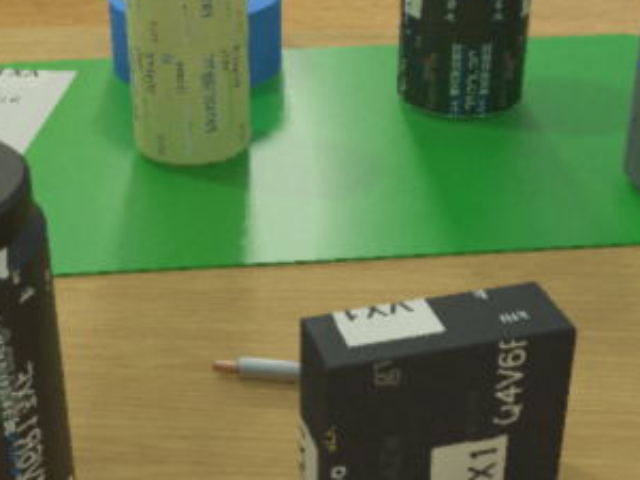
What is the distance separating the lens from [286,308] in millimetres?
563

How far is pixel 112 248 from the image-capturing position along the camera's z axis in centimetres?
60.2

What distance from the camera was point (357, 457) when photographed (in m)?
0.423

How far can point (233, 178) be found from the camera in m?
0.667

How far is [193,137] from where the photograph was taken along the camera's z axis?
2.163 ft

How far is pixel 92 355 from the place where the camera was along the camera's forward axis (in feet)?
1.738

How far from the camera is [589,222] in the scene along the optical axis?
0.629 metres
